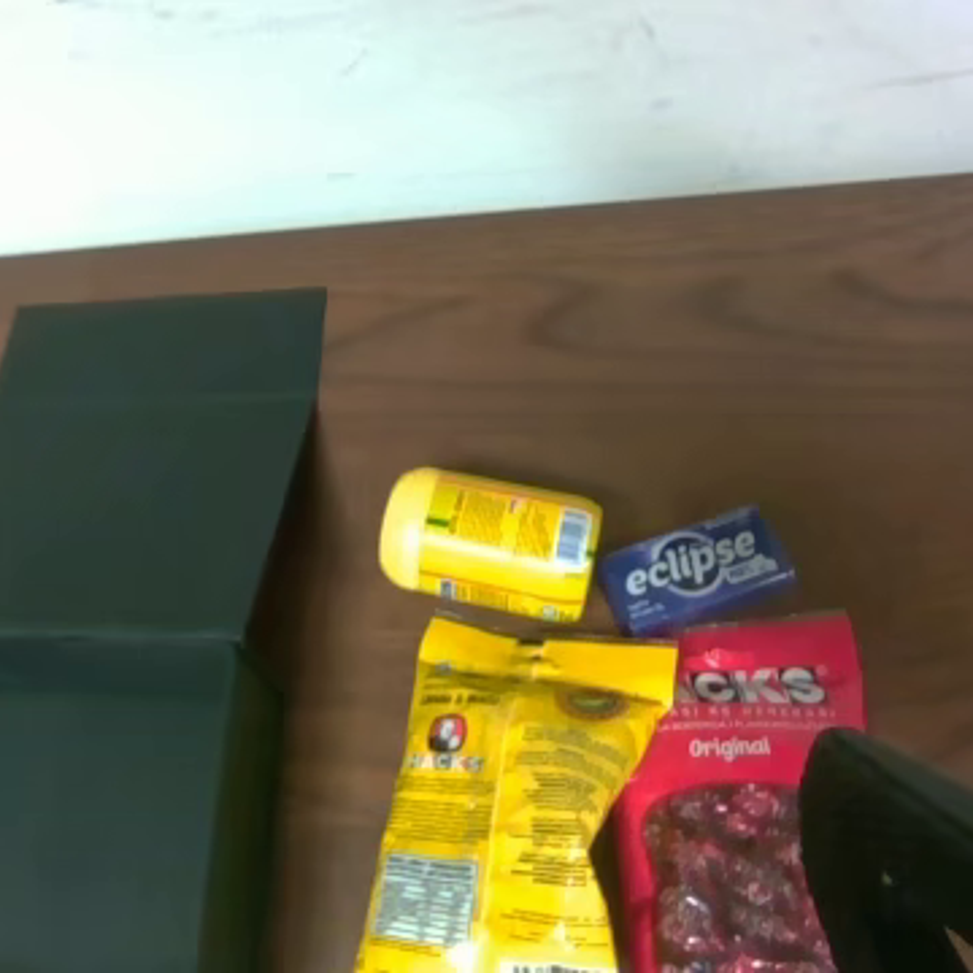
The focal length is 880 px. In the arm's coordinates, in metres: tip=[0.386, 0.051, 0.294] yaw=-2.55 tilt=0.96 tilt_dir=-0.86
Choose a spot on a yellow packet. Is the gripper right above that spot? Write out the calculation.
Yellow packet: at (536, 712)
Spot straight below the gripper: (480, 934)
Offset right in the picture: about 0.027 m
Offset up in the picture: about 0.080 m
Picture right, in the arm's axes = (cos(yaw), sin(yaw)) = (cos(-2.55), sin(-2.55)) = (-0.830, -0.558)
Picture up, in the arm's axes = (-sin(yaw), cos(yaw)) = (0.558, -0.830)
Move = offset right * picture right + offset up * picture up = 0.027 * (-0.830, -0.558) + 0.080 * (0.558, -0.830) = (0.022, -0.081) m
New position = tip + move = (0.386, 0.051) + (0.022, -0.081) = (0.408, -0.030) m
Length of the move = sqrt(0.022^2 + (-0.081)^2) = 0.084 m
Lined up (within 0.02 m)? 0.084 >= 0.02, so no
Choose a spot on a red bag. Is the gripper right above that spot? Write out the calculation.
Red bag: at (768, 677)
Spot straight below the gripper: (480, 934)
Offset right in the picture: about 0.125 m
Offset up in the picture: about 0.098 m
Picture right, in the arm's axes = (cos(yaw), sin(yaw)) = (cos(-2.55), sin(-2.55)) = (-0.830, -0.558)
Picture up, in the arm's axes = (-sin(yaw), cos(yaw)) = (0.558, -0.830)
Move = offset right * picture right + offset up * picture up = 0.125 * (-0.830, -0.558) + 0.098 * (0.558, -0.830) = (-0.049, -0.151) m
New position = tip + move = (0.386, 0.051) + (-0.049, -0.151) = (0.337, -0.100) m
Length of the move = sqrt((-0.049)^2 + (-0.151)^2) = 0.159 m
Lined up (within 0.02 m)? 0.159 >= 0.02, so no
